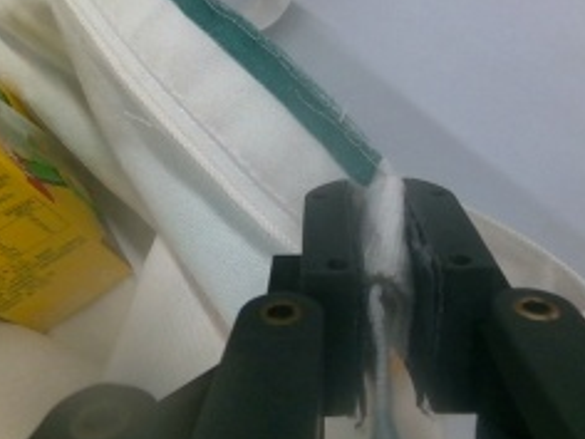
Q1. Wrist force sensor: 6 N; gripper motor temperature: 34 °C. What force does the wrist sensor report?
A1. The wrist sensor reports a force of 6 N.

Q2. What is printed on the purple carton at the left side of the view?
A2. The carton is yellow, not purple.

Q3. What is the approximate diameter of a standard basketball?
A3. A standard basketball is approximately 24 centimetres in diameter.

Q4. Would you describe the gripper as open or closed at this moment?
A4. Mostly closed.

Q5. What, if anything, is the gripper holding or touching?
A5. The gripper is holding a piece of fabric between its fingers.

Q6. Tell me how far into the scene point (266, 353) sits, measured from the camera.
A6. About 2.5in.

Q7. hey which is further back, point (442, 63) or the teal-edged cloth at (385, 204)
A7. Point (442, 63).

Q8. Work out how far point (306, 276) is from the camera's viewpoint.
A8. About 3.0in.

